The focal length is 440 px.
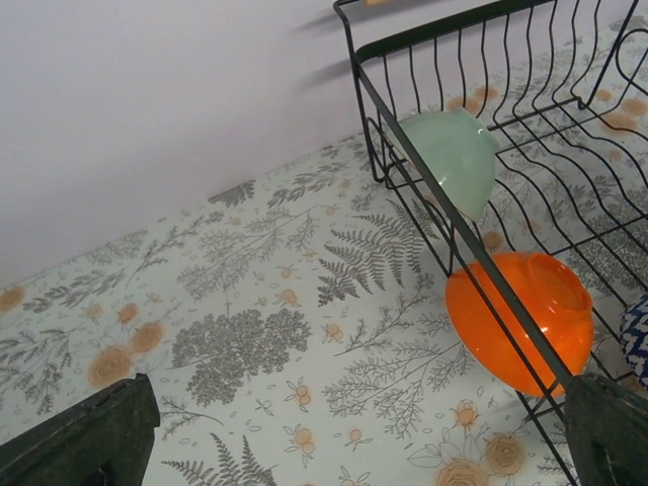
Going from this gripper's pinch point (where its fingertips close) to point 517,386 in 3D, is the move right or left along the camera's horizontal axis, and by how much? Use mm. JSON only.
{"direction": "right", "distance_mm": 123}

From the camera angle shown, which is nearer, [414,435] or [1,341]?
[414,435]

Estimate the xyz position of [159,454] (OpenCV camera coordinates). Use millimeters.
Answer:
(-135, 173, 366)

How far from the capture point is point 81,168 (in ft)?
1.408

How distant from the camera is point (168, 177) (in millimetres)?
479

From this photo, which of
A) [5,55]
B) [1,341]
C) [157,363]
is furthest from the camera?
[1,341]

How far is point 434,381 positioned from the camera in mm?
363

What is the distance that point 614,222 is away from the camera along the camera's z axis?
422mm

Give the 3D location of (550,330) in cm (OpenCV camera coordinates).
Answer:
(15.2, 5.9, 28.4)

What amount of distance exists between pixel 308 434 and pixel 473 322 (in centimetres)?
16.4

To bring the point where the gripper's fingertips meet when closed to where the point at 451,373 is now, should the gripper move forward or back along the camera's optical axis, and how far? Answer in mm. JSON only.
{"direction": "forward", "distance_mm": 270}

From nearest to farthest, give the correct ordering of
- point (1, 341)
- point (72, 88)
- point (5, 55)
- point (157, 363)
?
point (5, 55)
point (72, 88)
point (157, 363)
point (1, 341)

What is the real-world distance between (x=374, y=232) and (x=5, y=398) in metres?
0.381

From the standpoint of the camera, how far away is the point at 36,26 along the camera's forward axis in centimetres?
33.0

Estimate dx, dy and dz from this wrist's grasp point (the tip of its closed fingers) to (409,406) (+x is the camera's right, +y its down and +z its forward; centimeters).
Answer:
(6.3, 9.9, 26.0)

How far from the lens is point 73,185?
439mm

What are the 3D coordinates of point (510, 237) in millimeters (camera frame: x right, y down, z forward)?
(188, -6, 431)

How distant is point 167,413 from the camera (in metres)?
0.384

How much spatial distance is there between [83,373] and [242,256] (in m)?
0.182

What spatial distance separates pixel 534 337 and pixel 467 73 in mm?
431

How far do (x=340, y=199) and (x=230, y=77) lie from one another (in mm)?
169

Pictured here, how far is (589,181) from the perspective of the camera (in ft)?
1.476

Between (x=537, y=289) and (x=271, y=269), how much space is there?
25.6 centimetres

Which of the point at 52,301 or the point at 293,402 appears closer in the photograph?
the point at 293,402

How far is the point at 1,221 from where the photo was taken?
1.423 feet

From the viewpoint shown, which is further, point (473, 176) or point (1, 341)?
point (1, 341)

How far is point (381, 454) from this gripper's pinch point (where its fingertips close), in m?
0.278
